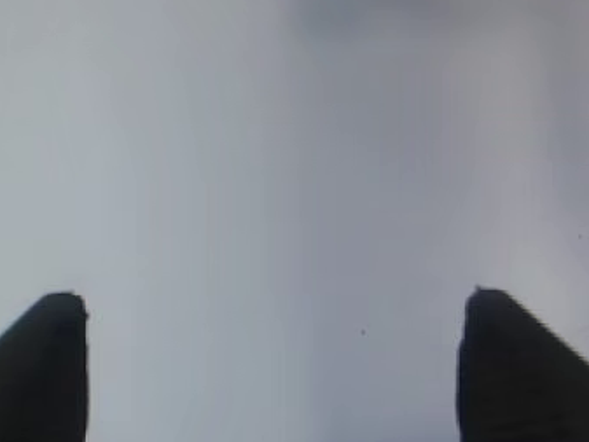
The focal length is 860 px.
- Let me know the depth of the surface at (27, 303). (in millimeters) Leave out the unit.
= 286
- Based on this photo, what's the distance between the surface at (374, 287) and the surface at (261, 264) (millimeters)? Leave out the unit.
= 41
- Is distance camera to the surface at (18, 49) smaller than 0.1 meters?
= No.
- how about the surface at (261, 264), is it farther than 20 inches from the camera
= No.
